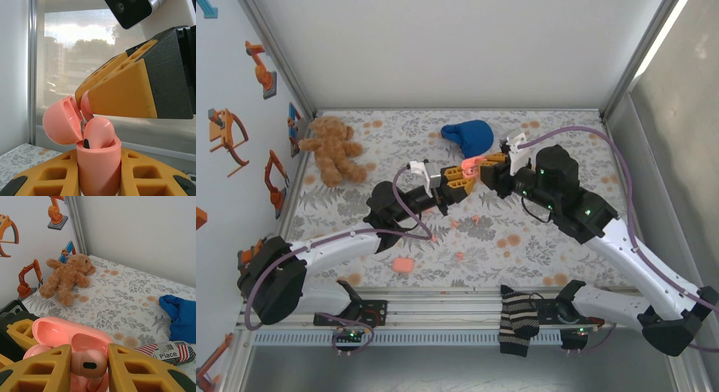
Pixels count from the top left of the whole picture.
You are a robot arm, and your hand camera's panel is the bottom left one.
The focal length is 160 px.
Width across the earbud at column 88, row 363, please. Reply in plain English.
The width across the earbud at column 88, row 363 works out to 0.7 inches.
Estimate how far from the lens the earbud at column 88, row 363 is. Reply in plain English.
The earbud at column 88, row 363 lies at roughly 3.3 inches from the camera.
